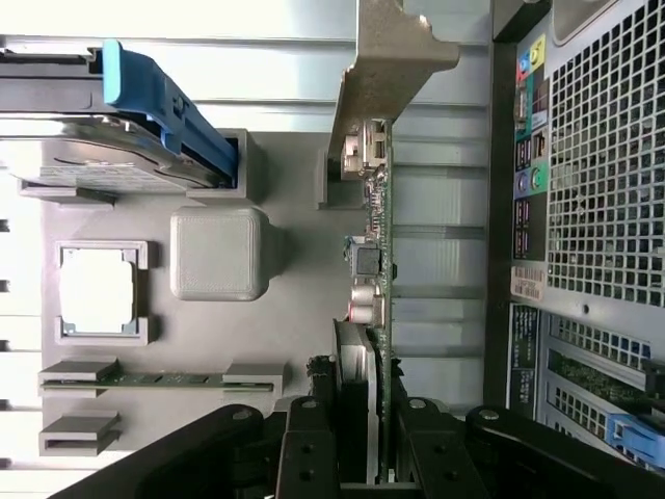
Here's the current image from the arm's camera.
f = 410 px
(1) which direction does the grey block at (219, 255) have to move sideways to be centered in the pic?
Solution: right
(2) For the gpu to end up at the grey block at (219, 255), does it shift right or left?
Solution: left
(3) Is the grey block at (219, 255) too wide to fit in the gripper, which opens to 1.5 centimeters? Answer yes or no.
Solution: yes
